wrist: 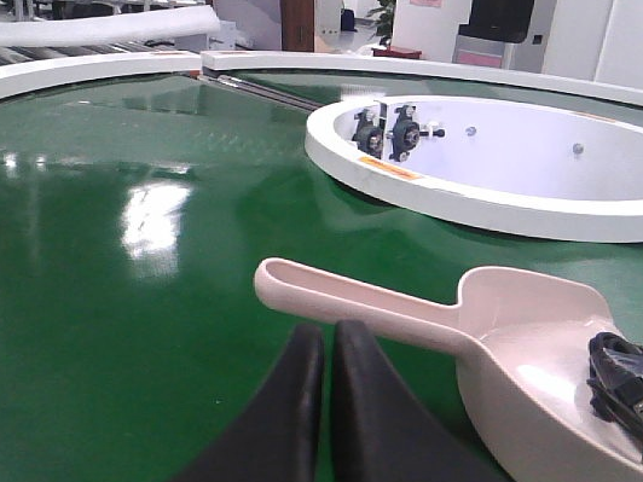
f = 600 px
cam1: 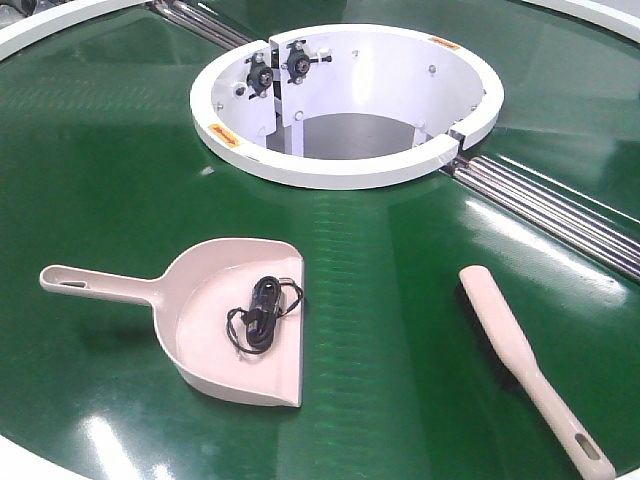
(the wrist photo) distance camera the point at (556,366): 41.9 centimetres.
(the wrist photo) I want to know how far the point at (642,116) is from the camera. 137.4 centimetres.
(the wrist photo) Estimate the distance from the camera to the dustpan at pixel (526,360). 42.3 centimetres.
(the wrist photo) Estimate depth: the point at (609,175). 104.2 centimetres.
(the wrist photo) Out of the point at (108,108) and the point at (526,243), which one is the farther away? The point at (108,108).
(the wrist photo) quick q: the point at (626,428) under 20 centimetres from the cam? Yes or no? No.
